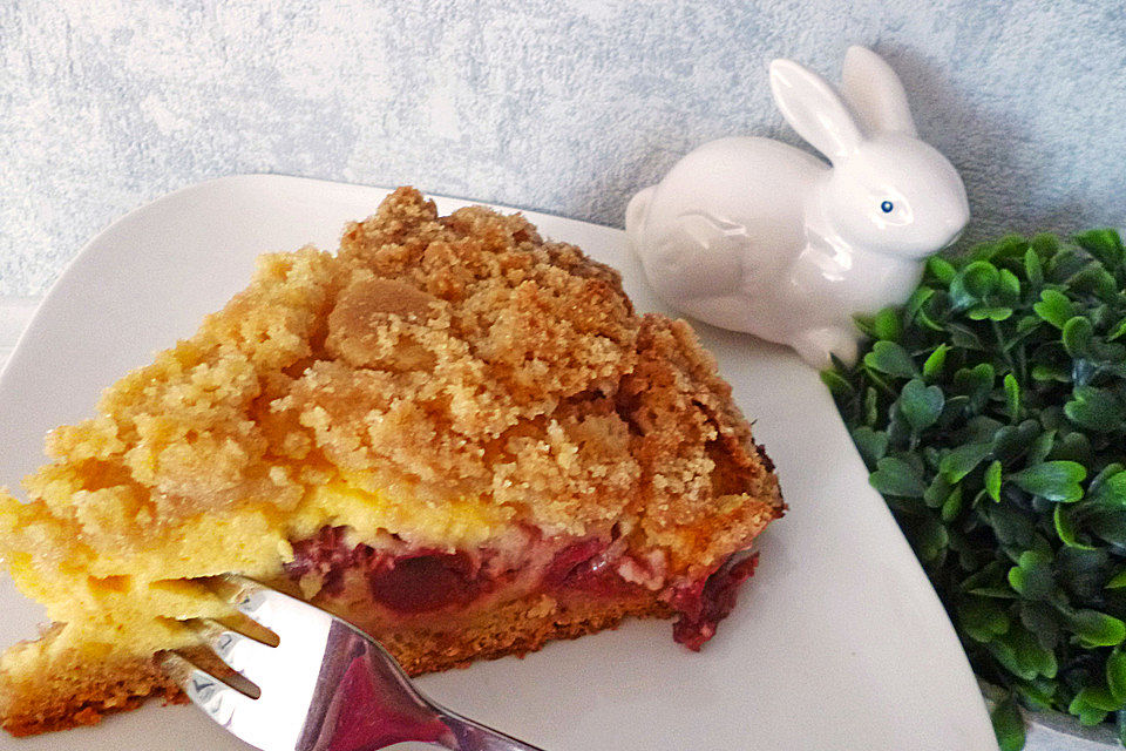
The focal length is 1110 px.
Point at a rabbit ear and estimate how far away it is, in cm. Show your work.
Location: (814, 109)
Edges: (773, 62), (850, 153)
Apparent size = √((850 − 773)² + (153 − 62)²) = 119 px
True size ≈ 2.6 cm
Depth = focal length × true size ÷ apparent size = 1110 × 2.6 ÷ 119 = 24.3 cm
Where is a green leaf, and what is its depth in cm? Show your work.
Location: (1052, 480)
Edges: (1009, 478), (1082, 481)
Apparent size = √((1082 − 1009)² + (481 − 478)²) = 73 px
True size ≈ 1.4 cm
Depth = focal length × true size ÷ apparent size = 1110 × 1.4 ÷ 73 = 21.3 cm
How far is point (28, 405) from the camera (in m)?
0.235
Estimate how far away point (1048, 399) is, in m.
0.242
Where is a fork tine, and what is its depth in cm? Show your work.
Location: (262, 602)
Edges: (208, 580), (330, 617)
Apparent size = √((330 − 208)² + (617 − 580)²) = 127 px
True size ≈ 2.2 cm
Depth = focal length × true size ÷ apparent size = 1110 × 2.2 ÷ 127 = 19.2 cm
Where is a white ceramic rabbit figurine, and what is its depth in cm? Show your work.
Location: (804, 214)
Edges: (658, 291), (933, 148)
Apparent size = √((933 − 658)² + (291 − 148)²) = 310 px
True size ≈ 7.0 cm
Depth = focal length × true size ÷ apparent size = 1110 × 7.0 ÷ 310 = 25.1 cm
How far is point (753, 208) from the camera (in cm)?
25.2
